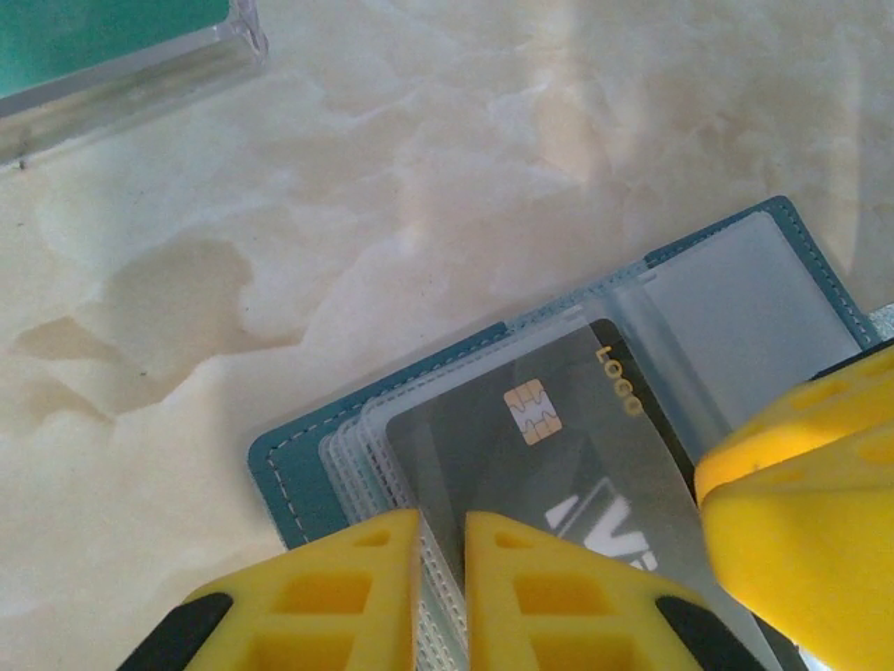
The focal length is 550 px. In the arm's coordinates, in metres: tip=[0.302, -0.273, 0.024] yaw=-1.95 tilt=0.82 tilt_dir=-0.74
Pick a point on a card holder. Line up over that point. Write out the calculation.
Card holder: at (296, 474)
Spot straight below the gripper: (439, 540)
Error right in the image ~ -0.025 m
Error up in the image ~ 0.012 m
Image right, in the arm's axes = (cos(yaw), sin(yaw)) = (cos(-1.95), sin(-1.95)) = (-0.370, -0.929)
Image up, in the arm's axes = (-sin(yaw), cos(yaw)) = (0.929, -0.370)
Move = error right * image right + error up * image up = -0.025 * (-0.370, -0.929) + 0.012 * (0.929, -0.370) = (0.020, 0.019) m
Target = tip + move = (0.302, -0.273) + (0.020, 0.019) = (0.322, -0.254) m
Length of the move = sqrt(0.020**2 + 0.019**2) = 0.028 m
Lined up to begin with (within 0.02 m)? 0.028 >= 0.02, so no
